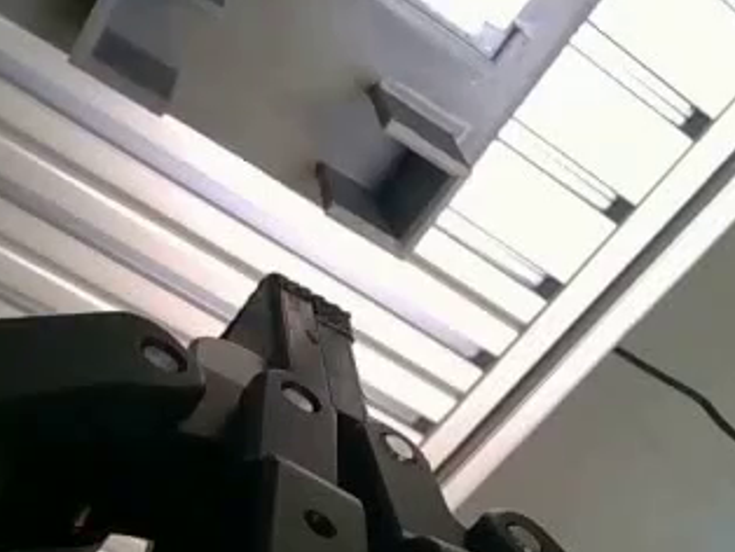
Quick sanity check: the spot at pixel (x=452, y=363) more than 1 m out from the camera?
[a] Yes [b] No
b
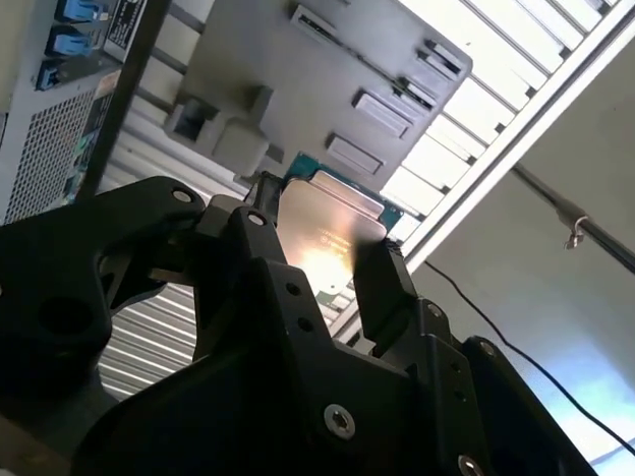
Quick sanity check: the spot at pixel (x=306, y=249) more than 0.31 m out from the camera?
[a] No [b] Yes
a
